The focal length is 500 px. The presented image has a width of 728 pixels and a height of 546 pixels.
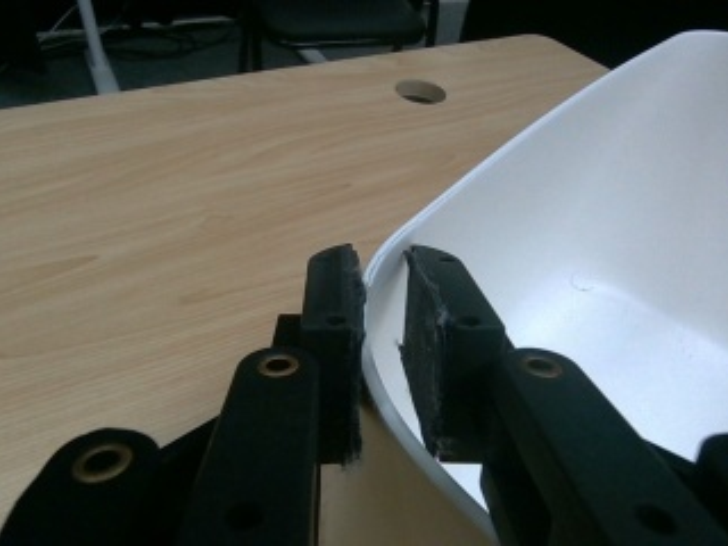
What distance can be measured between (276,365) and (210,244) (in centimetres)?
24.2

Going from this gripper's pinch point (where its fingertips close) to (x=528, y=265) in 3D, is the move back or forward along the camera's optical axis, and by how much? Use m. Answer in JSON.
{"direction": "forward", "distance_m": 0.133}

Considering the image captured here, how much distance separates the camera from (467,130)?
438 millimetres

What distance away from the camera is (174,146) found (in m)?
0.37

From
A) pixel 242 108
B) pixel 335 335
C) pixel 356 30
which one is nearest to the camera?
pixel 335 335

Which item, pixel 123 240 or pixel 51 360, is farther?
pixel 123 240

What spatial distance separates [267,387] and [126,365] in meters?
0.20

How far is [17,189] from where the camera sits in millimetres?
311

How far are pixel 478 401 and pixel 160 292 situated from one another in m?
0.23

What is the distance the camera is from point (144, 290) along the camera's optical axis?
268 mm

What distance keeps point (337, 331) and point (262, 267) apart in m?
0.22

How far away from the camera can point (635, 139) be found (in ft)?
0.80

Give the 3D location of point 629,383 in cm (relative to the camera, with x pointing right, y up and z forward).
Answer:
(13.3, -5.6, 25.6)

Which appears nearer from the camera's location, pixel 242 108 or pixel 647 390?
pixel 647 390

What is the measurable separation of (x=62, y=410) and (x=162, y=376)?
45 millimetres

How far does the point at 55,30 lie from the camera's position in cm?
169.4

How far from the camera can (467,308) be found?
0.08 meters

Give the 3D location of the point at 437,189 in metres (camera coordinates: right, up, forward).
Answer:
(0.054, 0.062, 0.371)

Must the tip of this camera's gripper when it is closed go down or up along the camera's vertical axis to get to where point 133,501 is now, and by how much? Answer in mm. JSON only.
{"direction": "down", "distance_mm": 17}

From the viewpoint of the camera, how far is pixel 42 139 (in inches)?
13.88

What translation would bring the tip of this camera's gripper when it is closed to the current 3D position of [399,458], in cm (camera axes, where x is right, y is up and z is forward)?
(0.3, -2.3, -3.2)

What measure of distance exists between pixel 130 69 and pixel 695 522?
6.633 ft

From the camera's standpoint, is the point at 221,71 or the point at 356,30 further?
the point at 221,71

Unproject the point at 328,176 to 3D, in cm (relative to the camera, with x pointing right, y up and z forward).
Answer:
(-2.7, 7.2, 36.5)

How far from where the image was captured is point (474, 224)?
0.18m

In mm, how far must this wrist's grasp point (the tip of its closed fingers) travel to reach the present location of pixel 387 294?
14

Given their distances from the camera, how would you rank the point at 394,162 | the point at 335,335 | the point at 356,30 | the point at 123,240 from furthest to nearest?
the point at 356,30 → the point at 394,162 → the point at 123,240 → the point at 335,335
